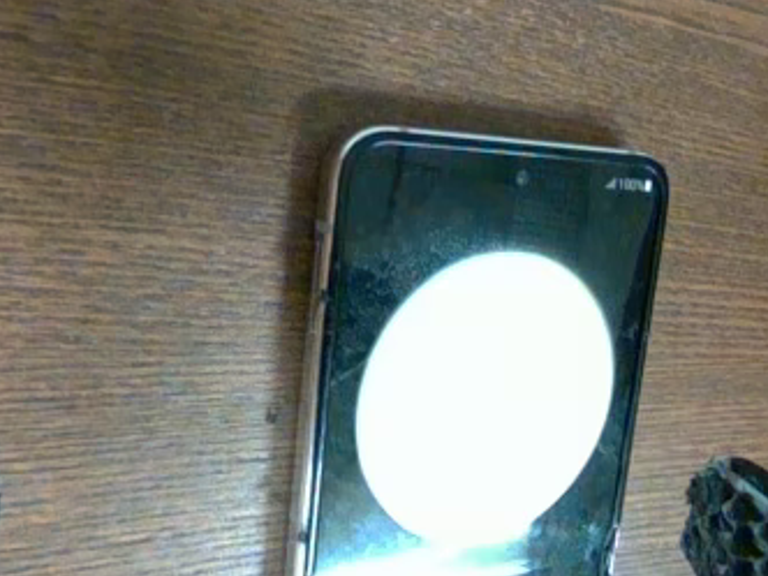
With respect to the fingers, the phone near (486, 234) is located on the right.
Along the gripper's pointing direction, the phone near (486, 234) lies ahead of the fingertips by 5 cm.
